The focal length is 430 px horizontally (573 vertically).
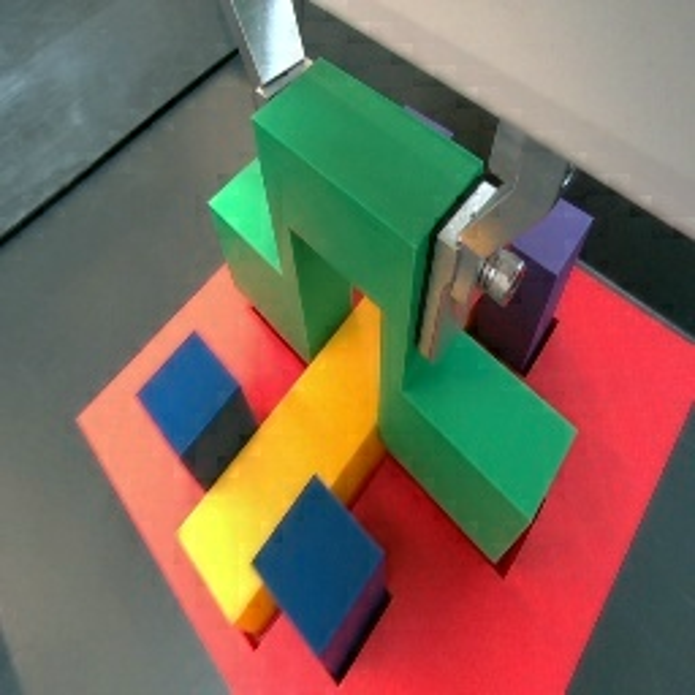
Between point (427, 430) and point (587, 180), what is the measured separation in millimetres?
209

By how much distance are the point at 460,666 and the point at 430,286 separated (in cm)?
11.6

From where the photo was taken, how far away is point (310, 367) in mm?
189

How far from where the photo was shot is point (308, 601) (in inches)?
4.93

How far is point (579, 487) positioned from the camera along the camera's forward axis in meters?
0.184

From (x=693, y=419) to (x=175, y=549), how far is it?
290mm

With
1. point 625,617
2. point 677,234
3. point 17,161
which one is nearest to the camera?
point 625,617

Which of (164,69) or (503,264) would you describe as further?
(164,69)

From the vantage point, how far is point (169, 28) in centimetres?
41.7

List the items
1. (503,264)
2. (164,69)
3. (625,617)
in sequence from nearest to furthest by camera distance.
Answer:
(503,264)
(625,617)
(164,69)

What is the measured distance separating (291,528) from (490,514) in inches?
2.72

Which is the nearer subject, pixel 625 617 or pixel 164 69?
pixel 625 617

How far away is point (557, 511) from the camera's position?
0.181 metres

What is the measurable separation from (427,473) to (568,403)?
82 millimetres

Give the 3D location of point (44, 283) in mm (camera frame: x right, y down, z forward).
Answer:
(-239, -39, 341)

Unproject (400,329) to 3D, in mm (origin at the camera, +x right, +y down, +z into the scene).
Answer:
(18, -4, 128)

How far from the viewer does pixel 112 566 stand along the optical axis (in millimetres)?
244

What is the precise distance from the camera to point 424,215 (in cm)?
10.8

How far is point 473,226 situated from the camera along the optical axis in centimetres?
10.4

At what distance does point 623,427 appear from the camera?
19.3 cm

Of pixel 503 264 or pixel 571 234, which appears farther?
pixel 571 234

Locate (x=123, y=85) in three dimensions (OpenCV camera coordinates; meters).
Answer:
(-0.206, -0.187, 0.399)

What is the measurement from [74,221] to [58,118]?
0.076 meters
